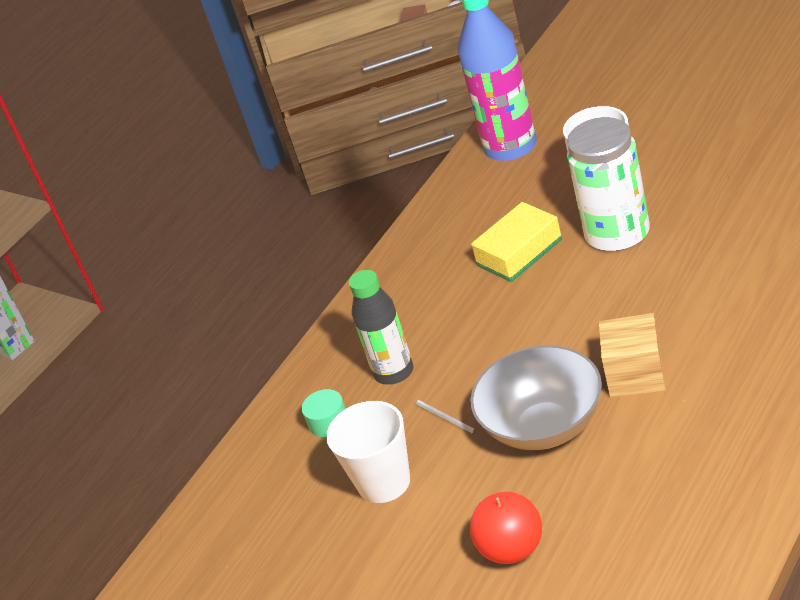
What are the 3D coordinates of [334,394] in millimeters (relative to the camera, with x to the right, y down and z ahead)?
(-70, 101, 1706)

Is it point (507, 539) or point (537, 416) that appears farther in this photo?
point (537, 416)

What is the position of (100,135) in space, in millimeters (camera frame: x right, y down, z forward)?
(-724, -397, 3874)

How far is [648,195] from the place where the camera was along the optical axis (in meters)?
1.874

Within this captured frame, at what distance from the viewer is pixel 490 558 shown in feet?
4.894

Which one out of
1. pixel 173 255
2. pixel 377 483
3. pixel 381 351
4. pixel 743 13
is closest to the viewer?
pixel 377 483

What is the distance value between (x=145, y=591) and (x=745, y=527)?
59.0 cm

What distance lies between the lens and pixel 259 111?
3501 mm

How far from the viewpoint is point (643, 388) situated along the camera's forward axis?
5.354ft

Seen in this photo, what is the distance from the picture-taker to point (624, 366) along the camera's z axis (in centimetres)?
161.3

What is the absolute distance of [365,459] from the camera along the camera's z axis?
1.553 meters

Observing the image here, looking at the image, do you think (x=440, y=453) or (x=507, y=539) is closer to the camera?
(x=507, y=539)

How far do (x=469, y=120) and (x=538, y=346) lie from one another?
1814 mm

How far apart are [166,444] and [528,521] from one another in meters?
1.612

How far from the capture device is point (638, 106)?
201.1 cm

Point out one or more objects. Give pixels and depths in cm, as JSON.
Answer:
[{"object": "bottle", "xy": [495, 84], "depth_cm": 191.9}, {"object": "cylinder", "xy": [322, 410], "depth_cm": 169.2}]

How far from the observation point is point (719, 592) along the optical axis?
1.430 metres

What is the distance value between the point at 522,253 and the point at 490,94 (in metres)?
0.230
